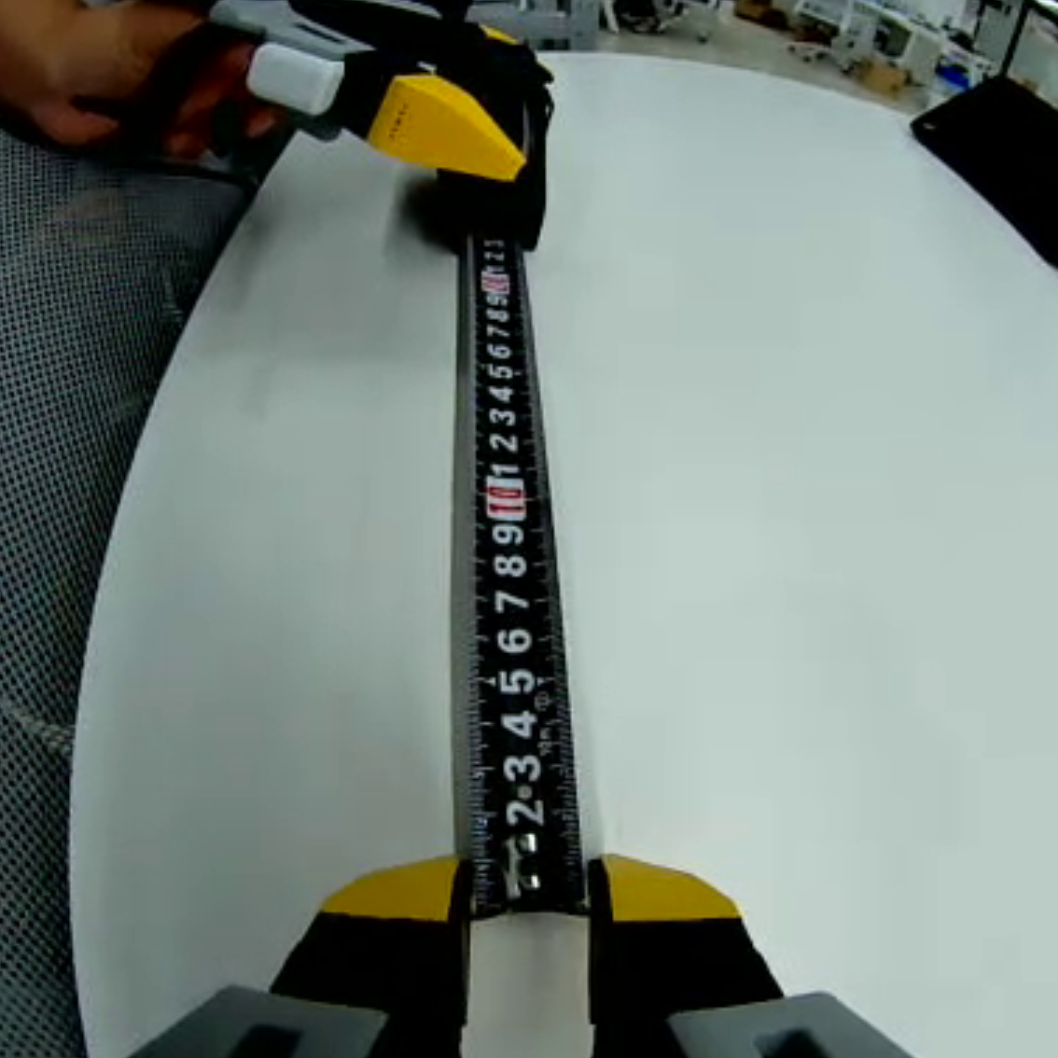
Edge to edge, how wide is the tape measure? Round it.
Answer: ~2 centimeters
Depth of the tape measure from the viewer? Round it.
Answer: ~12 centimeters
